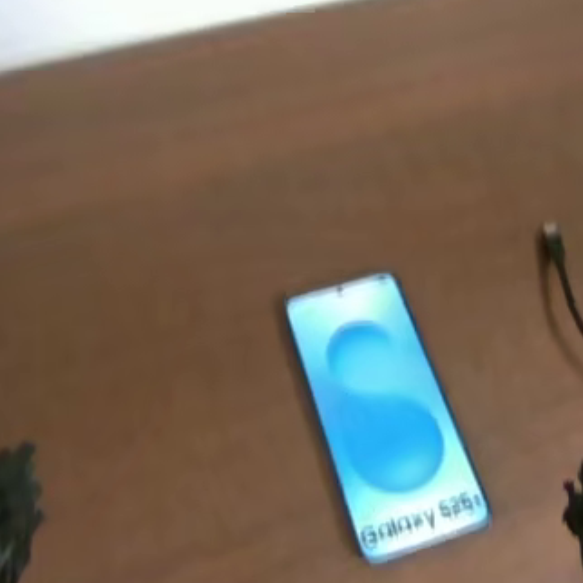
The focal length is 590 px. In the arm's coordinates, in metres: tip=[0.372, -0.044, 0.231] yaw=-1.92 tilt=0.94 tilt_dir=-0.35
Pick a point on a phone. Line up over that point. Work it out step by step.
Phone: pixel (410, 482)
Where the gripper would land: (309, 558)
Offset right in the image ≈ 0.055 m
Offset up in the image ≈ 0.038 m
Image right, in the arm's axes = (cos(yaw), sin(yaw)) = (cos(-1.92), sin(-1.92)) = (-0.342, -0.940)
Image up, in the arm's axes = (-sin(yaw), cos(yaw)) = (0.940, -0.342)
Move = offset right × image right + offset up × image up = 0.055 × (-0.342, -0.940) + 0.038 × (0.940, -0.342) = (0.017, -0.065) m
Target = tip + move = (0.372, -0.044) + (0.017, -0.065) = (0.389, -0.109) m
Length of the move = √(0.017² + (-0.065)²) = 0.067 m
Lined up already (within 0.02 m)? 0.067 ≥ 0.02, so no
